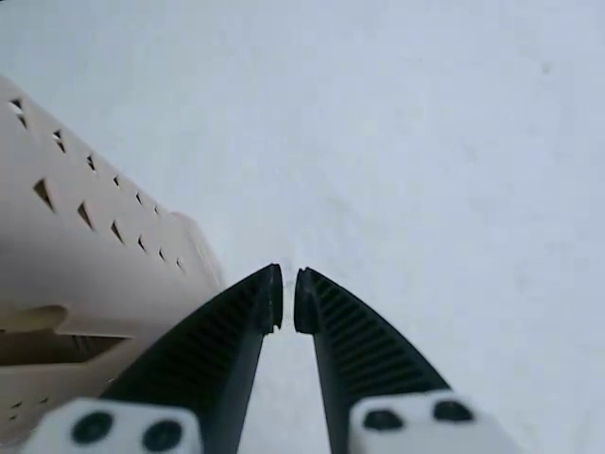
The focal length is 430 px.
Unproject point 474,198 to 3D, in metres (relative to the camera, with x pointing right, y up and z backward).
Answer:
(0.084, 0.015, -0.220)

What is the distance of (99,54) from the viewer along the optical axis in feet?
0.91

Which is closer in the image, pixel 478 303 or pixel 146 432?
pixel 146 432

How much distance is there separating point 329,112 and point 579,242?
14.5cm

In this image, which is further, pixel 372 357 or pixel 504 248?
pixel 504 248

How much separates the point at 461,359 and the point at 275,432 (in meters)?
0.09

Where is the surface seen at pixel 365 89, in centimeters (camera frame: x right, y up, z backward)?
(3.1, 8.0, -24.7)

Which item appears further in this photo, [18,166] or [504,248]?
[504,248]

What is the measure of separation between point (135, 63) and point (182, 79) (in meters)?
0.04

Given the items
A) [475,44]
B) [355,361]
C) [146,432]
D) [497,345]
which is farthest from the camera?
[475,44]

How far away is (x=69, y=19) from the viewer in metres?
0.29

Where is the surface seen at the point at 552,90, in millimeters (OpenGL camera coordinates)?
(131, 74, -232)

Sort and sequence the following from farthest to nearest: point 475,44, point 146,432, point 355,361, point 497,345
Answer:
1. point 475,44
2. point 497,345
3. point 355,361
4. point 146,432

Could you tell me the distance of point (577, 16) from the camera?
0.801ft

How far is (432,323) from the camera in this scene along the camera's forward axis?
0.668 ft

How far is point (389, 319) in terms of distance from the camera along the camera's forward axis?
0.21 m

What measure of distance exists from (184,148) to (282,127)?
5.8 cm

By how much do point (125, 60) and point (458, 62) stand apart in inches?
8.13

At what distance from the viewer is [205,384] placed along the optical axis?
85 millimetres

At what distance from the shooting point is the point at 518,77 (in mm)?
237

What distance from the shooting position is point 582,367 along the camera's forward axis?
190 mm

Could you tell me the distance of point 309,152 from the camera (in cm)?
23.9

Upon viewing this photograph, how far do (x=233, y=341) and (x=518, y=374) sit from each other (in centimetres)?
15.0
